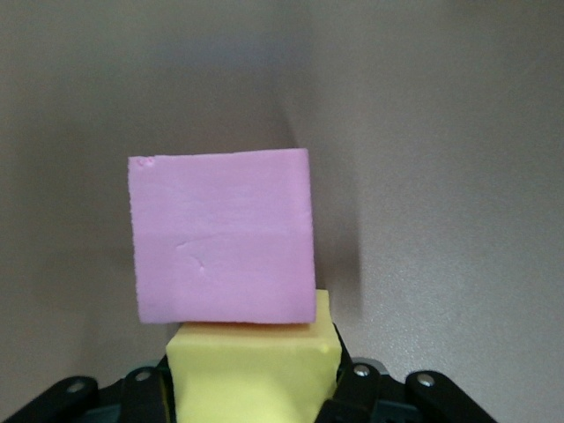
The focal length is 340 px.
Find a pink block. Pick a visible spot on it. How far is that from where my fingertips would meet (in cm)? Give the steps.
Where the fingertips would meet: at (261, 337), depth ≈ 16.4 cm
Pink block: at (224, 233), depth ≈ 11.8 cm
Forward = object depth − fingertip depth = 11.8 − 16.4 = -4.6 cm
Right of the fingertips ≈ -1.0 cm
Down from the fingertips ≈ -5.2 cm
Distance = √(forward² + right² + down²) = √((-4.6)² + (-1.0)² + (-5.2)²) = 7.0 cm
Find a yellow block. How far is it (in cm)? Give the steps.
Location: (245, 374)
Edge pixels: (174, 390), (340, 350)
Span in pixels = √((340 − 174)² + (390 − 350)²) = 171 px
True span ≈ 5.7 cm
Distance = focal length × true span / span in pixels = 340 × 5.7 / 171 = 11.3 cm
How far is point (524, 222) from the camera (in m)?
0.163
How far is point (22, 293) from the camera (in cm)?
18.7
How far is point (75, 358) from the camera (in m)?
0.186
